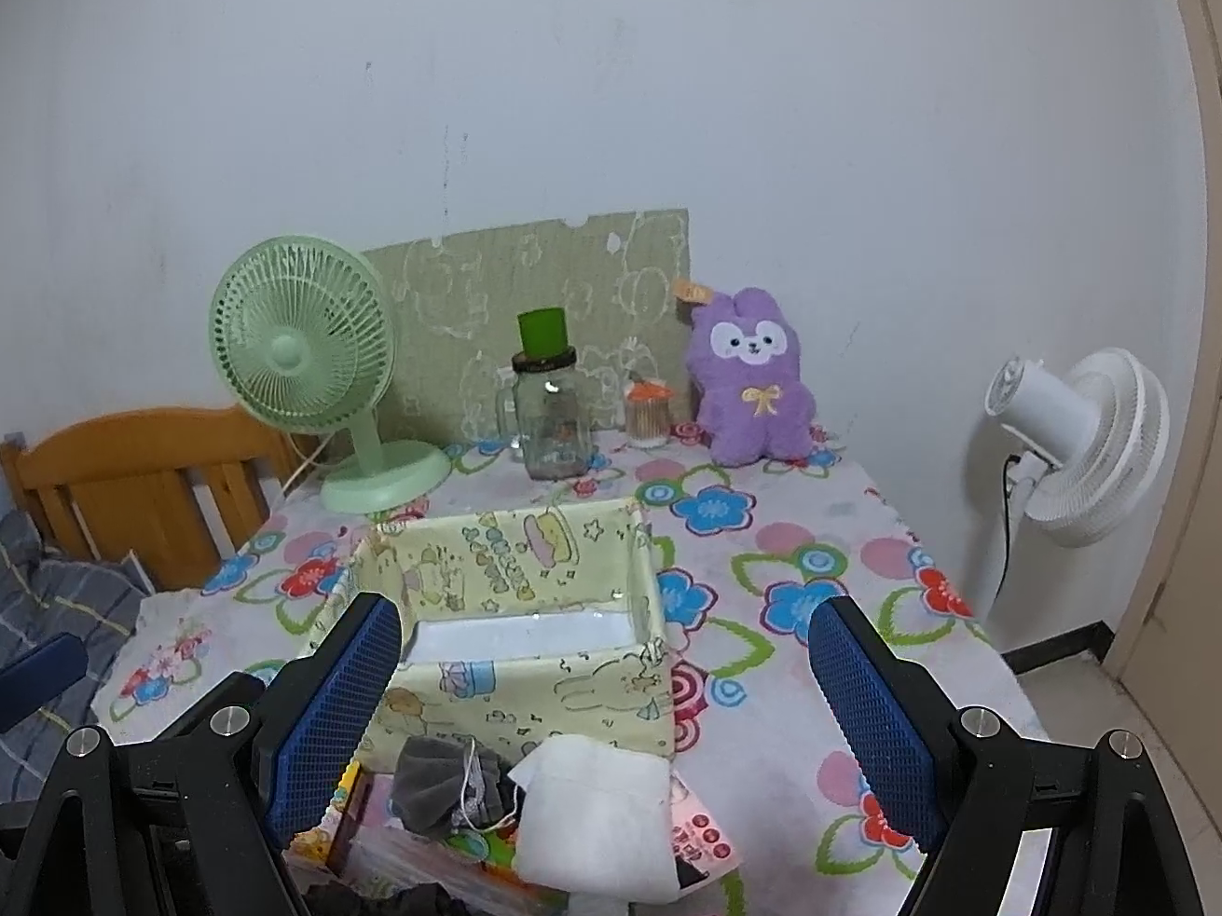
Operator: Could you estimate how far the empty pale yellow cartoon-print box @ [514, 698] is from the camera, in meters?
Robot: 0.260 m
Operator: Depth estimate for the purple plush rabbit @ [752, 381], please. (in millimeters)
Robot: 622 mm
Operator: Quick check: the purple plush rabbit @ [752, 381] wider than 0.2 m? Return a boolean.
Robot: false
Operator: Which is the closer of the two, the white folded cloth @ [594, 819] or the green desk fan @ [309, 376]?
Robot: the white folded cloth
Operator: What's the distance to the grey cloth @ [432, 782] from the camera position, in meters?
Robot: 0.234 m
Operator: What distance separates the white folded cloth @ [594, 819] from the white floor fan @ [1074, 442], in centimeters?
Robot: 73.4 cm
